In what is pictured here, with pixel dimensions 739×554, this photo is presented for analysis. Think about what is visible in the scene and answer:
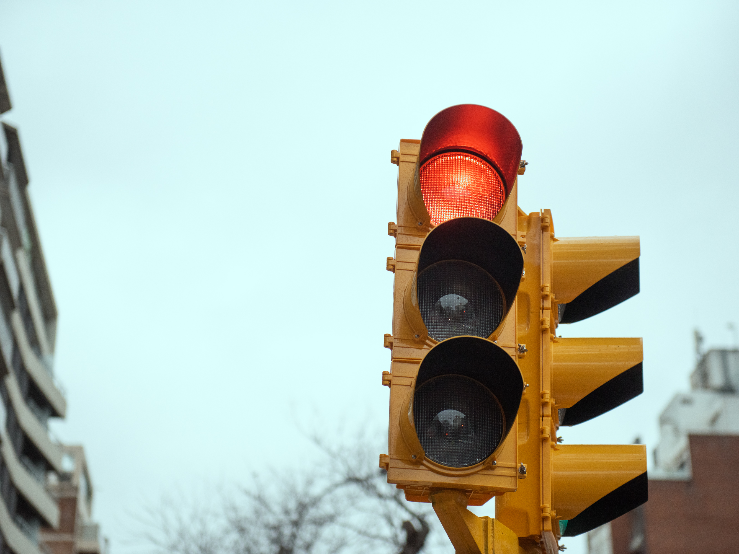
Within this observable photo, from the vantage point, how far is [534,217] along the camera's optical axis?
3737mm

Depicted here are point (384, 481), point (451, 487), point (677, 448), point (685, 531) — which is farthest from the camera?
point (677, 448)

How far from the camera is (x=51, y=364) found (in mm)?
45304

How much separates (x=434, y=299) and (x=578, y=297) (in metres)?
0.85

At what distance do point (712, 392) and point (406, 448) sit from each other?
175ft

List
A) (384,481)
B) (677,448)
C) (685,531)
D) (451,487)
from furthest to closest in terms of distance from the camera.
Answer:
(677,448)
(685,531)
(384,481)
(451,487)

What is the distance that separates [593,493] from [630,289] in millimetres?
900

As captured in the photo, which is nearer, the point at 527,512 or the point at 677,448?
the point at 527,512

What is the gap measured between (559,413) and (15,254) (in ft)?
122

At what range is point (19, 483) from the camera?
38465 millimetres

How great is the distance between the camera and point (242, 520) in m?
21.1

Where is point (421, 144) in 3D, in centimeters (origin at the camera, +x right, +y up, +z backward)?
(18, 47, -346)

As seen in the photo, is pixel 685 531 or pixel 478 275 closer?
pixel 478 275

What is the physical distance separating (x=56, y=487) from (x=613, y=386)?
54.8 meters

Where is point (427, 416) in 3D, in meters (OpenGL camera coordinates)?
(0.18, -0.44, -3.09)

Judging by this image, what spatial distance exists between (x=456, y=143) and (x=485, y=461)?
1.14 m

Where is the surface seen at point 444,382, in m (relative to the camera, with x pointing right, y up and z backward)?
(0.24, -0.34, -3.13)

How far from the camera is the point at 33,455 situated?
42741 mm

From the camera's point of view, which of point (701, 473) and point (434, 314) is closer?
point (434, 314)

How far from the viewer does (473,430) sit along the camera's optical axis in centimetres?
309

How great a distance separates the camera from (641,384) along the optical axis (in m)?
3.62

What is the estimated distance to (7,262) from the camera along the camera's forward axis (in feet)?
116

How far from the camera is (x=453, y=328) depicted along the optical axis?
10.7ft
